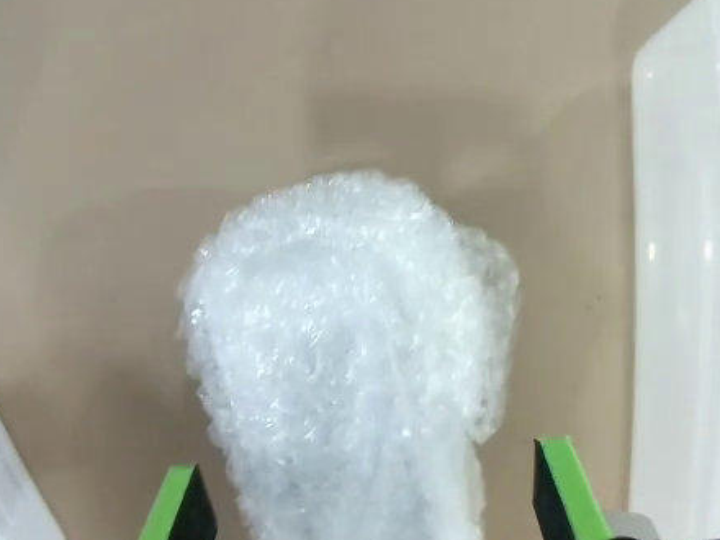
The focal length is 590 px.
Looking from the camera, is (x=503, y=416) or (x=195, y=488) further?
(x=503, y=416)

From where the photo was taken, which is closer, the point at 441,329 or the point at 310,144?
the point at 441,329

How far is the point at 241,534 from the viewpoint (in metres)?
0.227

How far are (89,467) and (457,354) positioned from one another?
16.8cm

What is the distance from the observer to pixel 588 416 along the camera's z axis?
0.766ft

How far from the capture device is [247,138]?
0.217 metres

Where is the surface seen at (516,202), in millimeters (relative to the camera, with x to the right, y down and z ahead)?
(61, -27, 226)

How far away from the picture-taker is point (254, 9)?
214 millimetres

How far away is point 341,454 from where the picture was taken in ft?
0.474

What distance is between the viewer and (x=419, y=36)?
219mm

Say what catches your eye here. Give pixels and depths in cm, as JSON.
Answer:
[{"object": "wrapped clock", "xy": [349, 421], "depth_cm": 14.3}]

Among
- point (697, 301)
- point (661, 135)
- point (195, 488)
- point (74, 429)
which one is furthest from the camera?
point (74, 429)

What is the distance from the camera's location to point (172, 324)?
220 mm

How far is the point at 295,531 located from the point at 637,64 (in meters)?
0.215

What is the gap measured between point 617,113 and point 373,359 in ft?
0.522

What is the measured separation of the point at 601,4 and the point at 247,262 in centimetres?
19.0

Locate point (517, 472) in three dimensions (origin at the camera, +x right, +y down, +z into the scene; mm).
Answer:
(66, 84, 233)

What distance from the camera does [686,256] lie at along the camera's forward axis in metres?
0.182
